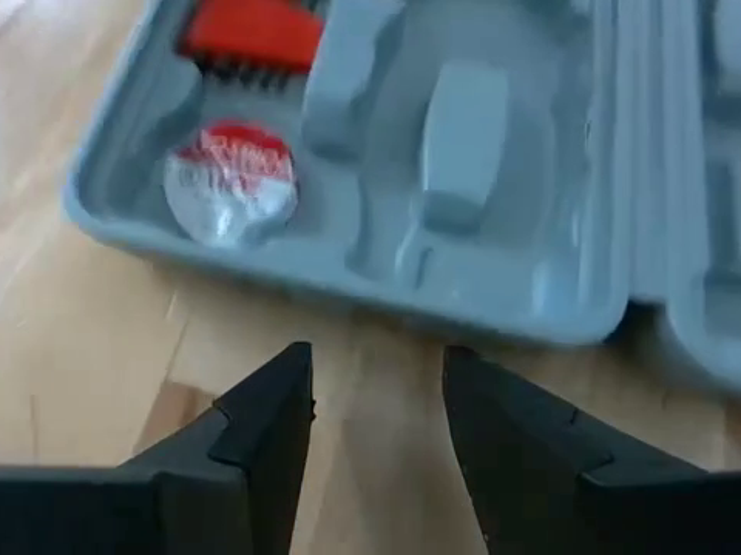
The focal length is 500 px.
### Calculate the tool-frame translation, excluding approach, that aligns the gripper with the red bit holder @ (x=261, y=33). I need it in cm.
left: 2.9, up: 7.3

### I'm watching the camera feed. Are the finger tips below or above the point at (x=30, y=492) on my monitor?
above

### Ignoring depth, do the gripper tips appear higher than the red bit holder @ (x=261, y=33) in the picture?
no

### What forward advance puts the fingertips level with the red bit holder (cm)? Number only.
5.7

